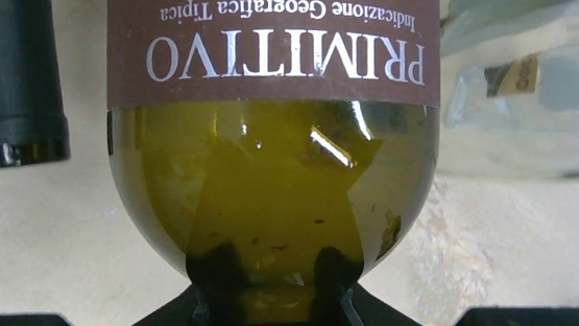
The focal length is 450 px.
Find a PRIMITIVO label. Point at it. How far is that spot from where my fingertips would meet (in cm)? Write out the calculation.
Where the fingertips would meet: pixel (275, 267), depth ≈ 14.6 cm
PRIMITIVO label: pixel (266, 8), depth ≈ 6.9 cm
Forward = object depth - fingertip depth = 6.9 - 14.6 = -7.7 cm
Right of the fingertips ≈ 0.0 cm
Down from the fingertips ≈ -5.8 cm
Distance = sqrt(forward^2 + right^2 + down^2) = sqrt((-7.7)^2 + 0.0^2 + (-5.8)^2) = 9.6 cm
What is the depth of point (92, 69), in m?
0.239
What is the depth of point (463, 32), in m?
0.201
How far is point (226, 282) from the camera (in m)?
0.087
